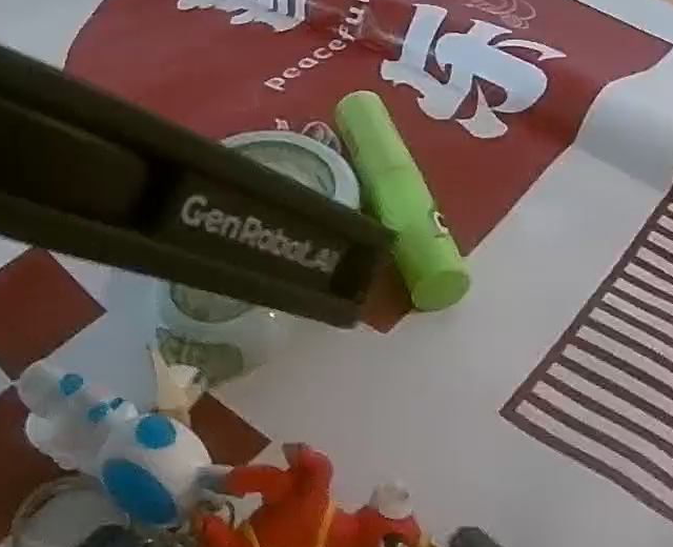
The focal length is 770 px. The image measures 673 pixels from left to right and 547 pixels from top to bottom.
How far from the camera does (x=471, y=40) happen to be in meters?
0.277

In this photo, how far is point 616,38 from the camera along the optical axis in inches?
12.45

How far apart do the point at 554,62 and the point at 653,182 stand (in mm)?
57

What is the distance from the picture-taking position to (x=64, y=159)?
0.084 meters

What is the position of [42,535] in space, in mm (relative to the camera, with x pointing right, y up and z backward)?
(-67, -59, -164)

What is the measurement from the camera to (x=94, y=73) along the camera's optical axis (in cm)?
28.6

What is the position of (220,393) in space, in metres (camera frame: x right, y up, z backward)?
(-0.029, -0.030, -0.192)

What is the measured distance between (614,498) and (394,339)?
0.228 feet

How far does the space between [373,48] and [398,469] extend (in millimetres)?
174

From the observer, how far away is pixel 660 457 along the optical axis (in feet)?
0.589

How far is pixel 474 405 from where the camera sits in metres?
0.191

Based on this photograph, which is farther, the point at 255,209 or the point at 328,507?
the point at 328,507

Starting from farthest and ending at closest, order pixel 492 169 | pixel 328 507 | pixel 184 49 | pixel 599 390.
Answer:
pixel 184 49 → pixel 492 169 → pixel 599 390 → pixel 328 507

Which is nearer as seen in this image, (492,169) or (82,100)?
(82,100)

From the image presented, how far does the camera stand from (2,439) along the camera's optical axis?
18.0cm

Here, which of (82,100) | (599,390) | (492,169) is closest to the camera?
(82,100)

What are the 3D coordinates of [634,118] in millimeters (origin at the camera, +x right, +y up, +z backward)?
(101, 54, -251)

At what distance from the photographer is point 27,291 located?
20.9cm

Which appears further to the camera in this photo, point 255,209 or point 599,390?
point 599,390

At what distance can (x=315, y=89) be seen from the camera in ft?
0.903

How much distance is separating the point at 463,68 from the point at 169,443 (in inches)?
7.20

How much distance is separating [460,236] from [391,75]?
82mm

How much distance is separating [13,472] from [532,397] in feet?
0.428
